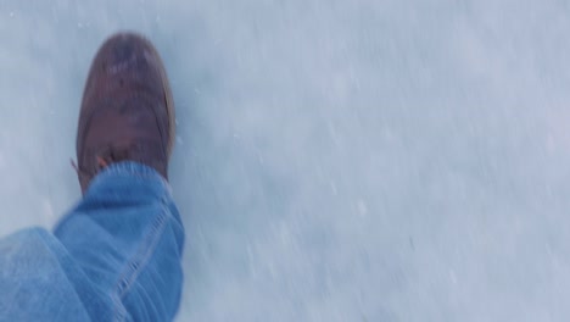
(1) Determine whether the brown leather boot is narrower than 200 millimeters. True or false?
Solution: true
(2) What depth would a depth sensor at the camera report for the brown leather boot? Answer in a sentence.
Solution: The brown leather boot sits 1005 millimeters from the camera.
